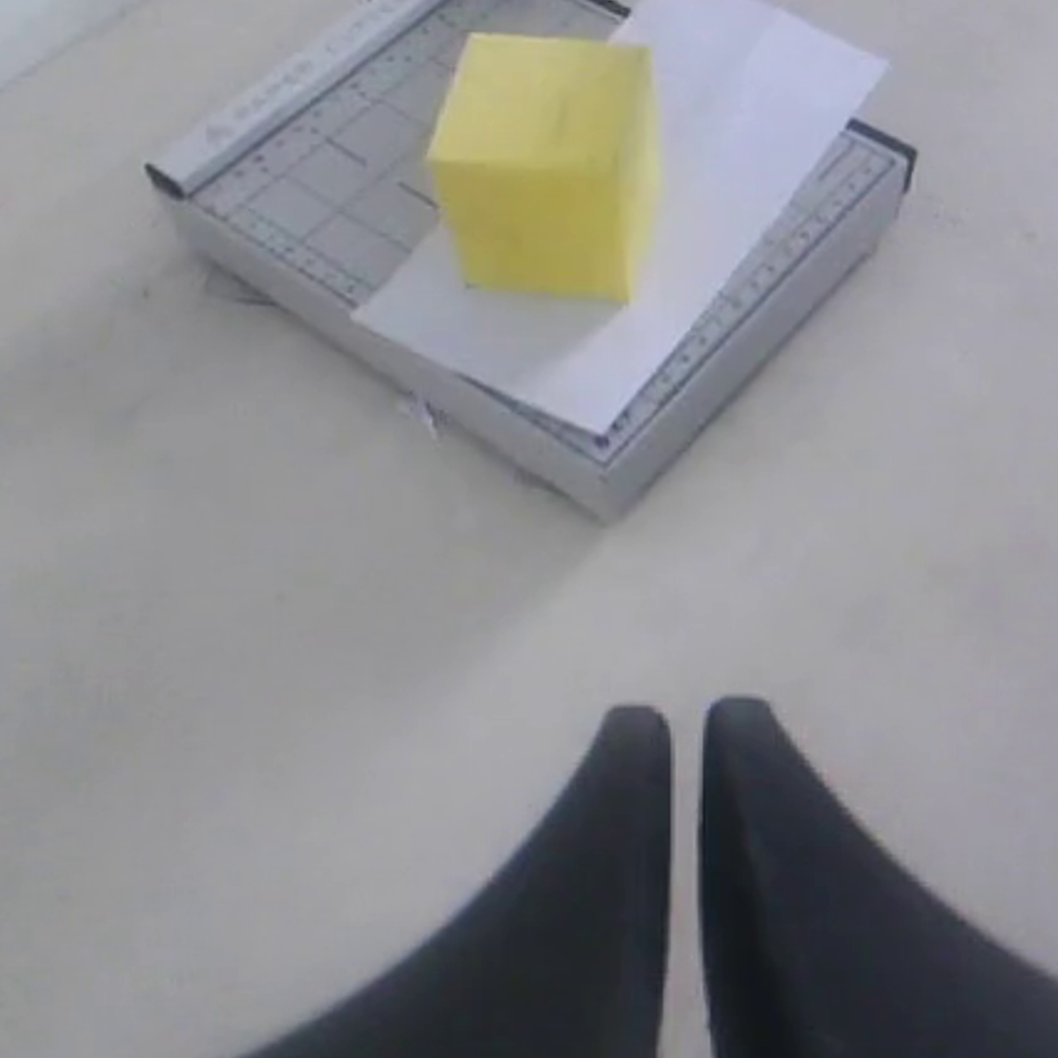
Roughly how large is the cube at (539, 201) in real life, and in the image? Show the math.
True size ≈ 7.9 cm
Endpoints: (529, 294), (557, 37)
Apparent size = sqrt((557 - 529)^2 + (294 - 37)^2) = 259 px
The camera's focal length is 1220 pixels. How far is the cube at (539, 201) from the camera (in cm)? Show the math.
Distance = focal length * true size / apparent size = 1220 * 7.9 / 259 = 37.2 cm
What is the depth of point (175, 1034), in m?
0.334
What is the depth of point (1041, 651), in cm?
36.8
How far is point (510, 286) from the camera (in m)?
0.403
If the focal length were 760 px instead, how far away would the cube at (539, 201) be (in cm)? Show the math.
Distance = focal length * true size / apparent size = 760 * 7.9 / 259 = 23.2 cm
